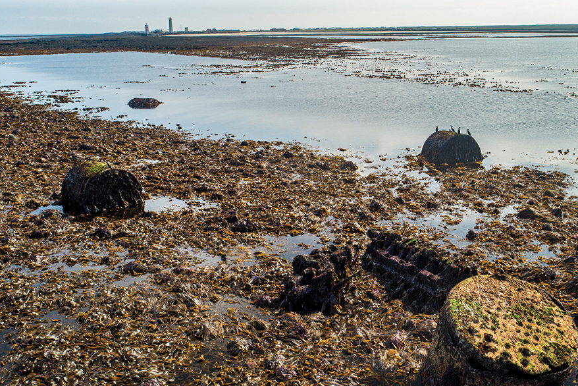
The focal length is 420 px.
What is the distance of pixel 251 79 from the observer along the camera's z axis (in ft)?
187

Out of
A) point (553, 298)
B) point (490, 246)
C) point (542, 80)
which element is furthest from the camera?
point (542, 80)

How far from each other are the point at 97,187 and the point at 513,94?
40590 mm

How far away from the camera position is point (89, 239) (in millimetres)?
12612

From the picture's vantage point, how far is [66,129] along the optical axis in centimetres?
2681

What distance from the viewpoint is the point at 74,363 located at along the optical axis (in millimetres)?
7551

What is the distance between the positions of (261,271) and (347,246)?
228 centimetres

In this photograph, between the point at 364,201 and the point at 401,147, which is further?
the point at 401,147

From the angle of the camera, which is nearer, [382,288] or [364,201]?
[382,288]

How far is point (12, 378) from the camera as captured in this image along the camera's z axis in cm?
717

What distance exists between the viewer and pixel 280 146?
23.9m

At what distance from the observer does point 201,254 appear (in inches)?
461

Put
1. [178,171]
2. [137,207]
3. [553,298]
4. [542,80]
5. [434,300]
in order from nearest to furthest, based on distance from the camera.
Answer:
[553,298]
[434,300]
[137,207]
[178,171]
[542,80]

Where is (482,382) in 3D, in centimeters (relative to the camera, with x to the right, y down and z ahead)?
(278, 272, 568)

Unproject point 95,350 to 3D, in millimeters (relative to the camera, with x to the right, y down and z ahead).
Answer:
(-3552, 2917, 7889)

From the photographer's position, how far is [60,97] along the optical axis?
40553mm

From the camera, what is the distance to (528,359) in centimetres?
560

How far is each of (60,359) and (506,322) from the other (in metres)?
7.60

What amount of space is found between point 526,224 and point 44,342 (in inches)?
521

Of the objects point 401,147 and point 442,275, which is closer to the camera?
point 442,275

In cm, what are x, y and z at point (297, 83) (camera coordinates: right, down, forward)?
(116, -1359, 5314)

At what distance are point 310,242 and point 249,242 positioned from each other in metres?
1.77

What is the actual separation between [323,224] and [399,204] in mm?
3370
